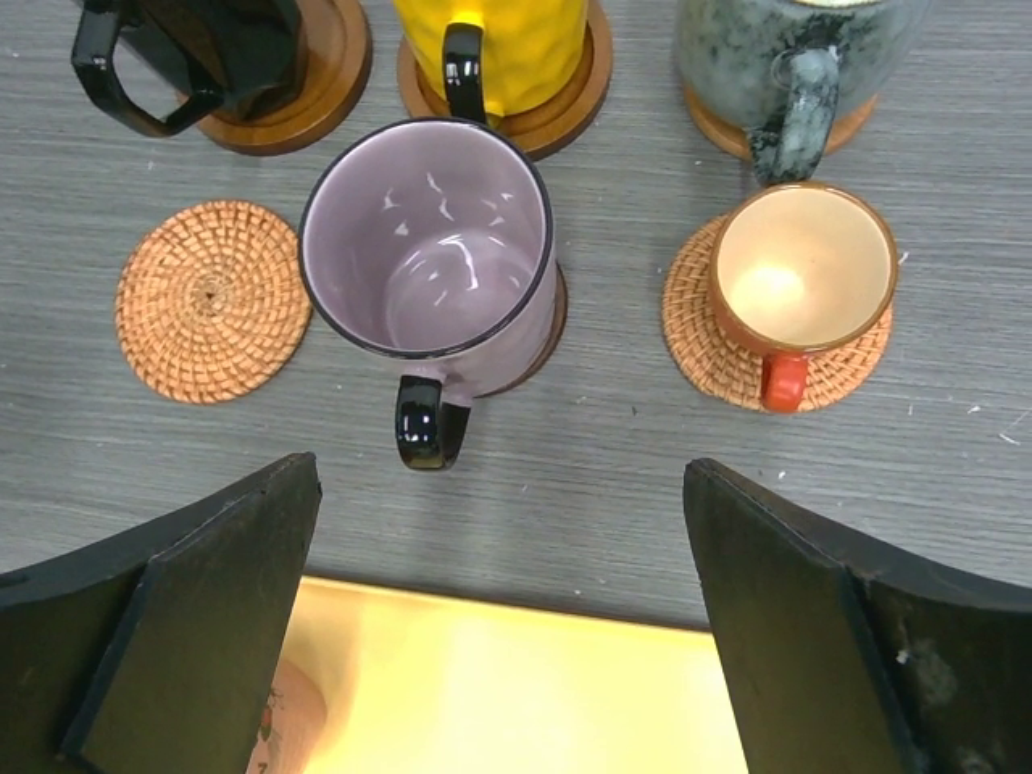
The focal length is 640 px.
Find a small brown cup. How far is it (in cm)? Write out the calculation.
Position in the image: (803, 265)
Endpoints: (735, 343), (863, 202)
Size in the image = sqrt((863 - 735)^2 + (343 - 202)^2) = 190 px
Real size: about 6.6 cm
Distance from the camera = focal length * real size / size in the image = 640 * 6.6 / 190 = 22.2 cm
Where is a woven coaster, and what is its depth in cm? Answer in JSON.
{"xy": [213, 310], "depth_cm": 31.8}
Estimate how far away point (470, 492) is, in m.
0.29
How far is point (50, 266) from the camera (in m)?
0.34
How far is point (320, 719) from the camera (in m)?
0.27
